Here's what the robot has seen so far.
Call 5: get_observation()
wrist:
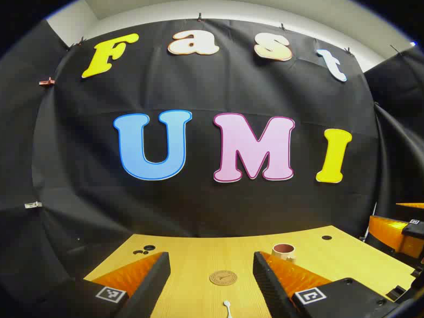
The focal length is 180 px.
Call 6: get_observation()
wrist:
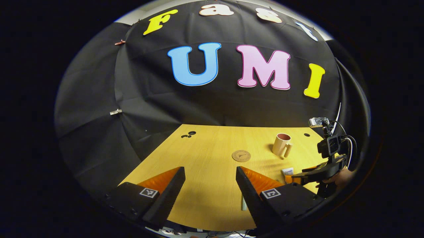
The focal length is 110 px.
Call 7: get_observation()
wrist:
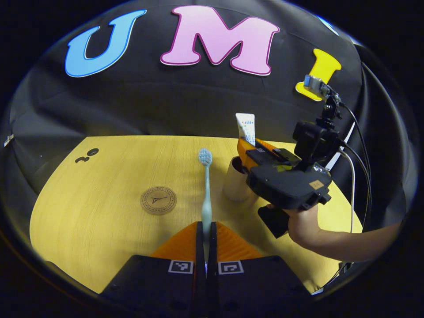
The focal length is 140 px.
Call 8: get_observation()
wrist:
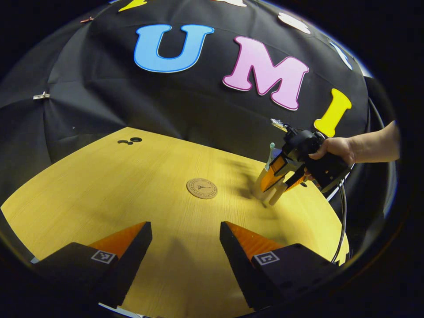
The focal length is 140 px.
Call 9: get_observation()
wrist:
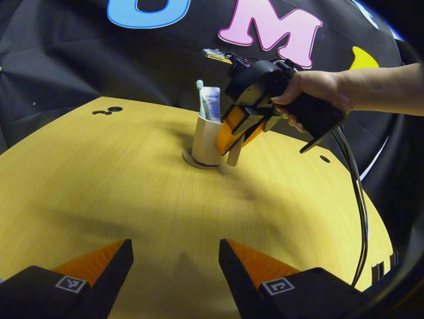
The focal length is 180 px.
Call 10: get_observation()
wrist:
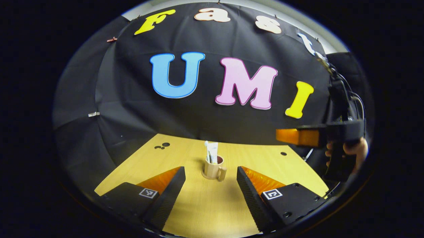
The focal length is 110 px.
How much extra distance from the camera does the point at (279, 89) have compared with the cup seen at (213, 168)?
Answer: 18.0 cm
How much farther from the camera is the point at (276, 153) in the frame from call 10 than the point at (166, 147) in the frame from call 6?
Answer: 11.7 cm
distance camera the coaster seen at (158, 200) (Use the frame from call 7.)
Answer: 30.5 cm
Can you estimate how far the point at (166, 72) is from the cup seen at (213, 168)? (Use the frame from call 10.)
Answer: 60.4 cm
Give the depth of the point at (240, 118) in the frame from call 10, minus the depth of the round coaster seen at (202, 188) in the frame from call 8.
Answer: 27.9 cm
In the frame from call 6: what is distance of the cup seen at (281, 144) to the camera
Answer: 39.8 cm
